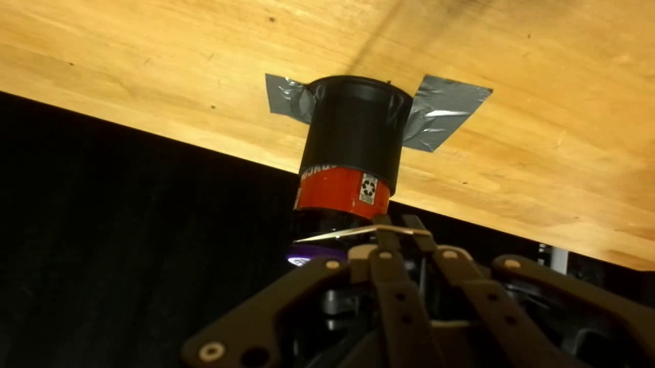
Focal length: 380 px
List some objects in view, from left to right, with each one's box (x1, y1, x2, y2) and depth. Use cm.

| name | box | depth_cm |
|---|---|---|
| silver duct tape | [266, 74, 492, 152] | 30.1 |
| black cylindrical cup | [300, 76, 412, 195] | 28.3 |

